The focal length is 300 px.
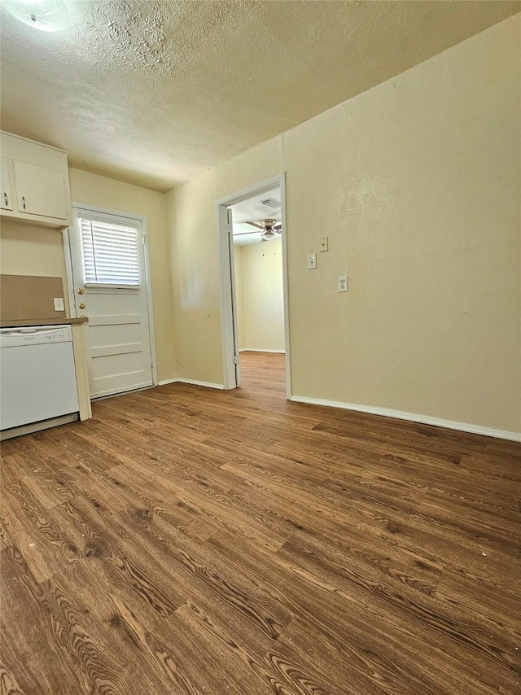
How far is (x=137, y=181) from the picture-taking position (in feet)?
12.0

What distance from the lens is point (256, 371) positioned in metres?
4.68

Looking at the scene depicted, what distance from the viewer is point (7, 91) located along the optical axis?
7.02 ft

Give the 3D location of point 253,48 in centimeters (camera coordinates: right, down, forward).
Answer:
(-4, -183, 185)

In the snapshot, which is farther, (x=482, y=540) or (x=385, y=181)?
(x=385, y=181)

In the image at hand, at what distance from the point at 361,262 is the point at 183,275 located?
7.79ft

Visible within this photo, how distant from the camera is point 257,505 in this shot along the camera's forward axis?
140 cm

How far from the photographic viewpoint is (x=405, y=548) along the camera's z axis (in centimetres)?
112

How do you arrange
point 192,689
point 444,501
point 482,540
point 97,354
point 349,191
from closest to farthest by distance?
point 192,689 < point 482,540 < point 444,501 < point 349,191 < point 97,354

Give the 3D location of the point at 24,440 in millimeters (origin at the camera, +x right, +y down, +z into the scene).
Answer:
(-1813, 717, 2332)

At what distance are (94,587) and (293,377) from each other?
2.24 m

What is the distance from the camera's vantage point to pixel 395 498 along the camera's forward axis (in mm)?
1411

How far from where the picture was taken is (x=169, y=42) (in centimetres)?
180

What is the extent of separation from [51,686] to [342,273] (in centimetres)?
263

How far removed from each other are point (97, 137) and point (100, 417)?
2543 mm

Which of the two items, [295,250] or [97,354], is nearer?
[295,250]

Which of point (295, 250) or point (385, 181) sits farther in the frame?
point (295, 250)

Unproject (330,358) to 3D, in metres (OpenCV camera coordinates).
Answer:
(0.63, 0.10, 2.73)

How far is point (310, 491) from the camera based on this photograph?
1.50 metres

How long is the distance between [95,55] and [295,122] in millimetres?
1525

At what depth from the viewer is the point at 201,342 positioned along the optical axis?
3.85 m

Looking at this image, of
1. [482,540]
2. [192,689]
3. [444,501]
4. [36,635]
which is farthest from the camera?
[444,501]

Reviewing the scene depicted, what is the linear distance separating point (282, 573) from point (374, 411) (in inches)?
67.8
